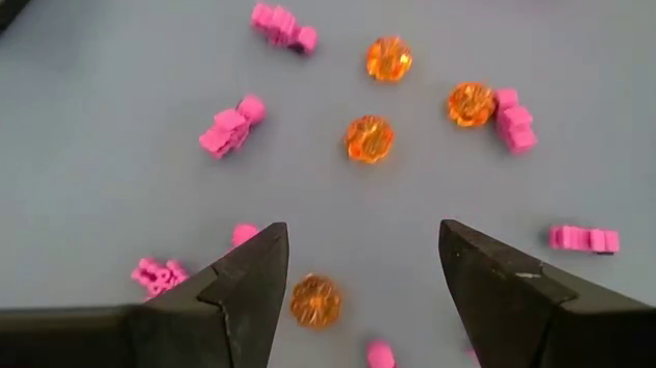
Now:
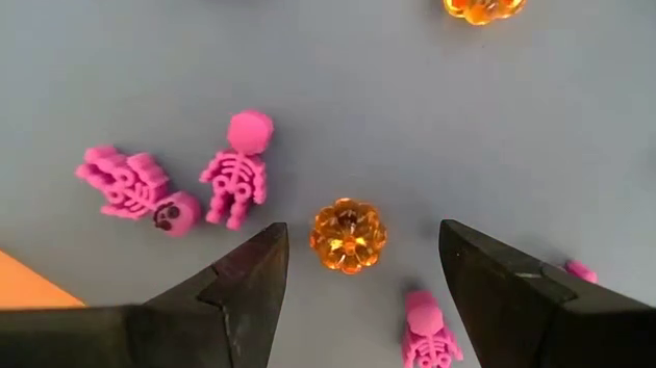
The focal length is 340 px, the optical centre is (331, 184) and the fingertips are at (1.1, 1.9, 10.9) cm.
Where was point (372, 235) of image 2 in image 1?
[332, 297]
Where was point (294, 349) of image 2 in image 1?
out of view
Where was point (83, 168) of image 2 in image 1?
[137, 272]
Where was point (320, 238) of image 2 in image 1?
[295, 304]
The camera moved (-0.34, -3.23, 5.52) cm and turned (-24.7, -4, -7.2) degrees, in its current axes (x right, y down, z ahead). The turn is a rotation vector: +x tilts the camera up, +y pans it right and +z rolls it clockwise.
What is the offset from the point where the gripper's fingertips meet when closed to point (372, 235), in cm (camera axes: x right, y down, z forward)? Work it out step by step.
In image 1: (332, 297)
Lens distortion: small
With the camera's turn undone = (332, 297) rotated by (24.7, 4, 7.2) degrees = (351, 148)
Disparity in y = 148 - 235 = -87 px
Pixels from centre = 148 - 184 = -36 px
Depth = (focal length * move down - pixels from centre * move ahead) / disparity = (340 * (-3.23) - (-36) * 5.52) / (-87) = (-1098.2 - (-198.72)) / (-87) = -899.48 / (-87) = 10.3 cm
Right of the camera = (x - centre x) * depth / focal length = (372 - 331) * 10.3 / 340 = 1.2 cm
Down from the camera = (y - centre y) * depth / focal length = (235 - 184) * 10.3 / 340 = 1.5 cm
From the fingertips = (right, down, depth) - fingertips = (1.2, 1.5, 10.3) - (1.1, 1.9, 10.9) = (0.1, -0.4, -0.6) cm
Would the fingertips close on that exact spot? yes
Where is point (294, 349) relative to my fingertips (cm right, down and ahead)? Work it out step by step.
In image 1: out of view, so can't triangulate
Estimated depth ~ 12.0 cm
Right of the camera = (x - centre x) * depth / focal length = (294 - 331) * 12.0 / 340 = -1.3 cm
Down from the camera = (y - centre y) * depth / focal length = (349 - 184) * 12.0 / 340 = 5.8 cm
From the fingertips = (right, down, depth) - fingertips = (-1.3, 5.8, 12.0) - (1.1, 1.9, 10.9) = (-2.4, 3.9, 1.1) cm
Would the fingertips close on that exact spot? no
